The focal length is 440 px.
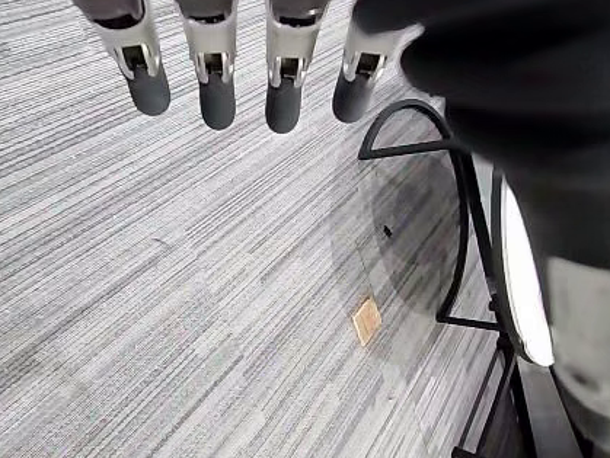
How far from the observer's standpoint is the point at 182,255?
710 mm

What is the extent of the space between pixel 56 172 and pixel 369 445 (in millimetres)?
995

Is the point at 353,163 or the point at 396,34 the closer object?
the point at 396,34

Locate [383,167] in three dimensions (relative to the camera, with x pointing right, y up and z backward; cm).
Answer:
(21.7, 17.2, -125.9)

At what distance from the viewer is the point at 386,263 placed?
125.5 cm

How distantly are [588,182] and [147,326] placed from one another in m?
0.670

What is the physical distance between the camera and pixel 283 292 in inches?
35.14

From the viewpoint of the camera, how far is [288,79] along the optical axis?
0.503ft

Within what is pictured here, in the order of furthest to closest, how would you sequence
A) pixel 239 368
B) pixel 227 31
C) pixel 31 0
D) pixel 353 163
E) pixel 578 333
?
pixel 353 163, pixel 239 368, pixel 31 0, pixel 227 31, pixel 578 333

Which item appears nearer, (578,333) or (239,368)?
(578,333)

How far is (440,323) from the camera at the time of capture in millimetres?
1539

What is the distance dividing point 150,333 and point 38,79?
39.4 centimetres

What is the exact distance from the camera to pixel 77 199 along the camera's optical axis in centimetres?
58.8

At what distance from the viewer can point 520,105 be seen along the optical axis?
0.069 metres

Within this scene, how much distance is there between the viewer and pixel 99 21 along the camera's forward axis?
0.096 m

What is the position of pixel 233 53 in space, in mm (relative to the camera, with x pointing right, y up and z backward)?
(-24, 60, -147)

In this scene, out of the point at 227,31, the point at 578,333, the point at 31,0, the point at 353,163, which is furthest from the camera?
the point at 353,163

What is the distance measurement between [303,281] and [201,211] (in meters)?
0.305

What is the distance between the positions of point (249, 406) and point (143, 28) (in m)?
0.799

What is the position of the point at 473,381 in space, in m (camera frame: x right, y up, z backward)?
(0.650, -0.595, -1.787)

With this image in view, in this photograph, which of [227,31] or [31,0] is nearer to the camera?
[227,31]

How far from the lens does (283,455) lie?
875mm

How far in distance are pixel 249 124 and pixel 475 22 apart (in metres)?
0.801
